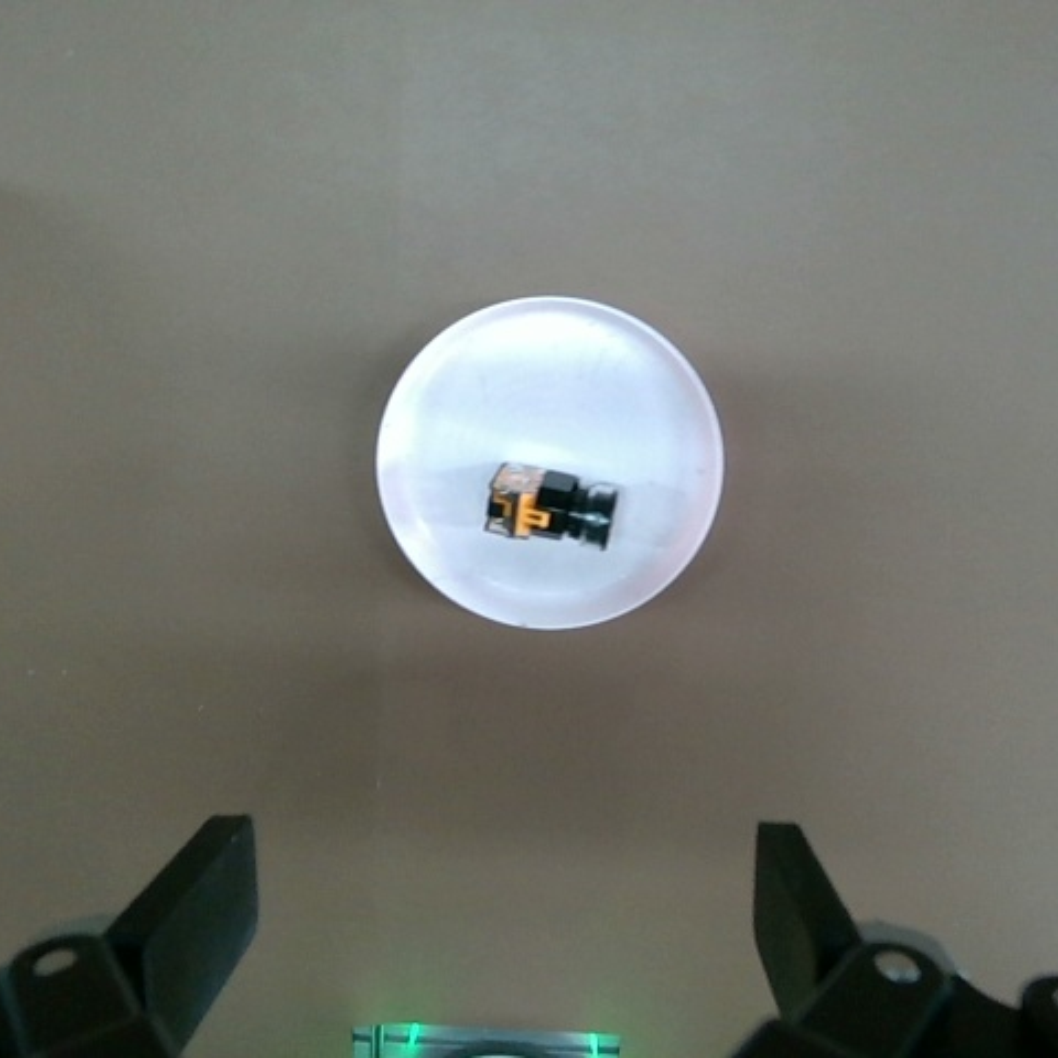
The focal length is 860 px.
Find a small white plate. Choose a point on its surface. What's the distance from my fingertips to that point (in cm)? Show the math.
Where the fingertips would meet: at (513, 843), depth ≈ 16.4 cm
Small white plate: at (556, 384), depth ≈ 46.1 cm
Forward = object depth - fingertip depth = 46.1 - 16.4 = 29.7 cm
Right of the fingertips ≈ 0.4 cm
Down from the fingertips ≈ -14.0 cm
Straight-line distance = √(forward² + right² + down²) = √(29.7² + 0.4² + (-14.0)²) = 32.8 cm
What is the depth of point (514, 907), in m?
0.581
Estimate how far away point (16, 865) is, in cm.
56.8
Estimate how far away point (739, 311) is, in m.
0.451
